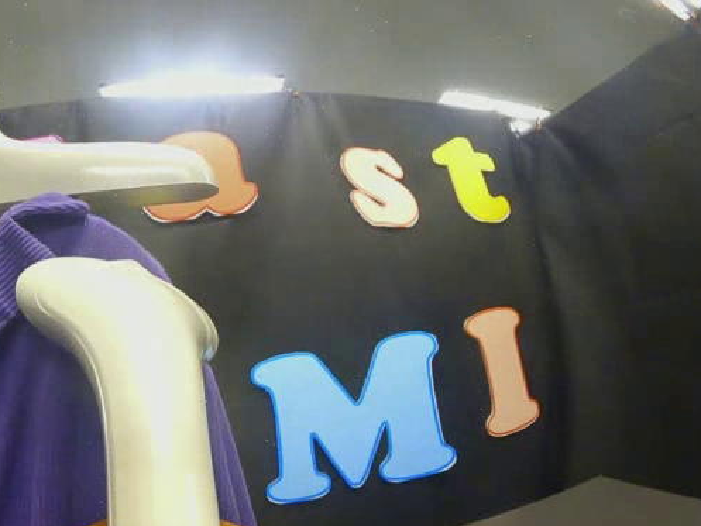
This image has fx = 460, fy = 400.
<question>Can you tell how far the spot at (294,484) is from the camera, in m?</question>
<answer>0.693m.</answer>
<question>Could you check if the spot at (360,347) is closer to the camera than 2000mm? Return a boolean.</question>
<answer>True</answer>
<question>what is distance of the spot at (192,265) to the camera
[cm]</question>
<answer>80.0cm.</answer>
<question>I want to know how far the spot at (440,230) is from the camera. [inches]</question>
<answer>40.6in.</answer>
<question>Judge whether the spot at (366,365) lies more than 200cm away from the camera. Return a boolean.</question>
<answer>False</answer>
